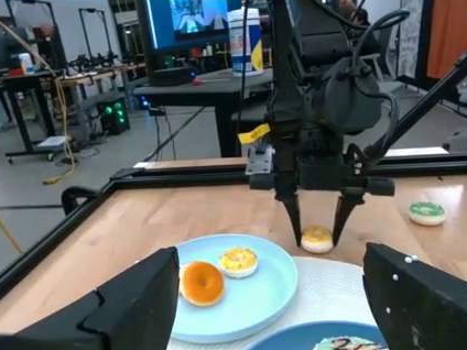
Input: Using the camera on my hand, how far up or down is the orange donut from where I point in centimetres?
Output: Down by 17.6 cm.
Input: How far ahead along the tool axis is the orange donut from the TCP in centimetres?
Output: Roughly 24.3 cm.
